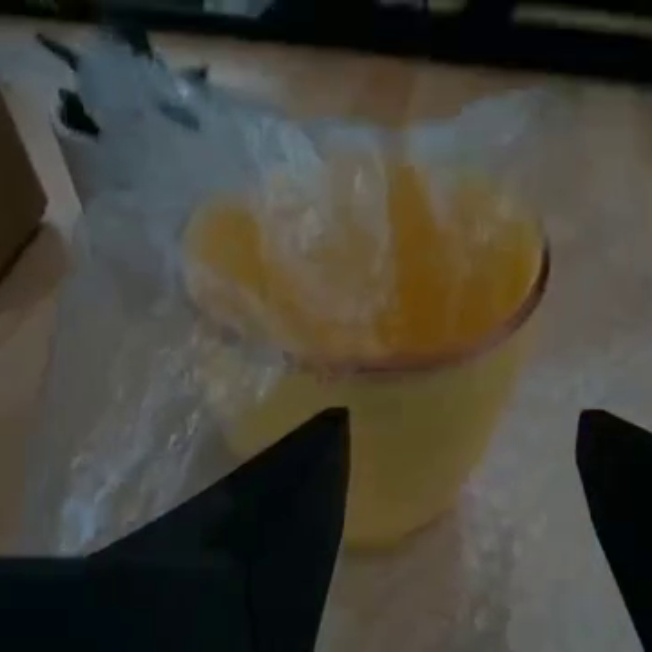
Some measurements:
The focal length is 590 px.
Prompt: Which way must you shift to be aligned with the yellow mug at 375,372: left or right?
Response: Left, that's it.

